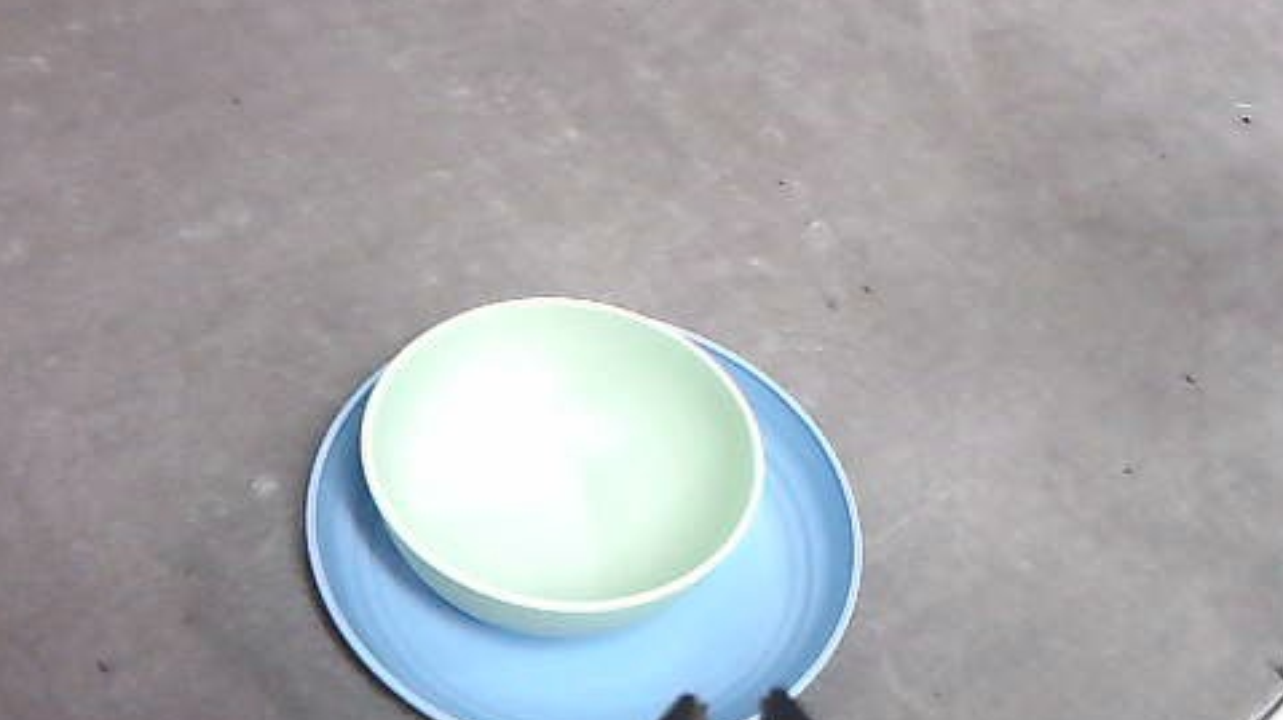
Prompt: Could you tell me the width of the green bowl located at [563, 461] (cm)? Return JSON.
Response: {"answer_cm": 14.2}

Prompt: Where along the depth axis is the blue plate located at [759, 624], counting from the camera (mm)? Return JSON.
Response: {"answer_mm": 452}

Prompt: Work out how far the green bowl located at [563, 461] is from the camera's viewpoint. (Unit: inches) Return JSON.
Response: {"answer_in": 19.0}

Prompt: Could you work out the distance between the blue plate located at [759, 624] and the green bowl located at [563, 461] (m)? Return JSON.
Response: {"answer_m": 0.103}

